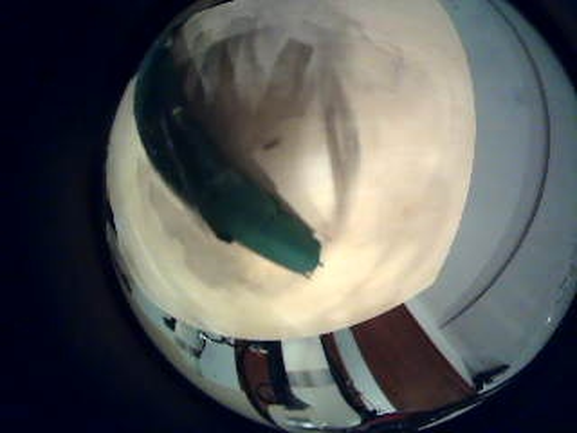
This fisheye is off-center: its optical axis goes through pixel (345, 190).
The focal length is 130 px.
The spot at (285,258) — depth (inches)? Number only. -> 2.4
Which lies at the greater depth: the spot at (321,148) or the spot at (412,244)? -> spot at (412,244)
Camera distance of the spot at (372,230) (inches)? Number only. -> 4.4
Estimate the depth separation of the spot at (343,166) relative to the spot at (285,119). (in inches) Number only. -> 0.8
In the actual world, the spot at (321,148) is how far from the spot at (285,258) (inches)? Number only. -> 2.5
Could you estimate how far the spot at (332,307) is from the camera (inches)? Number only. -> 5.6
